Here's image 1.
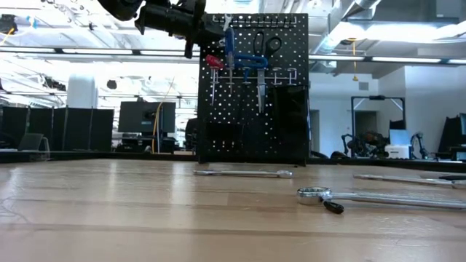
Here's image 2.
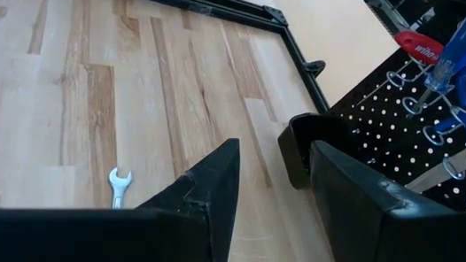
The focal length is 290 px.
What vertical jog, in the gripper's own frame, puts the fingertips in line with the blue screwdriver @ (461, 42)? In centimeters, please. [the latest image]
1.4 cm up
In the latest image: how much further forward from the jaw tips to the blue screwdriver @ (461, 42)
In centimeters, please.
18.9 cm
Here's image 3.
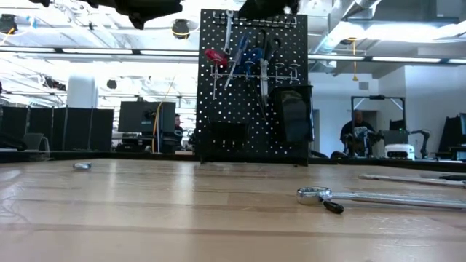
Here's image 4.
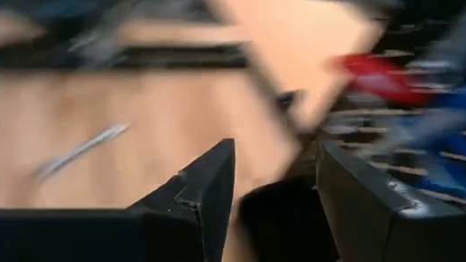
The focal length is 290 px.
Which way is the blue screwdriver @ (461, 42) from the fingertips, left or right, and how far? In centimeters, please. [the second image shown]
20.1 cm to the right
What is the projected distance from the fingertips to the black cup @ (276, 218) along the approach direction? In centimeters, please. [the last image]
20.3 cm
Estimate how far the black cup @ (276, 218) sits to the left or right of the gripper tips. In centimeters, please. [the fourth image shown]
2.7 cm to the right
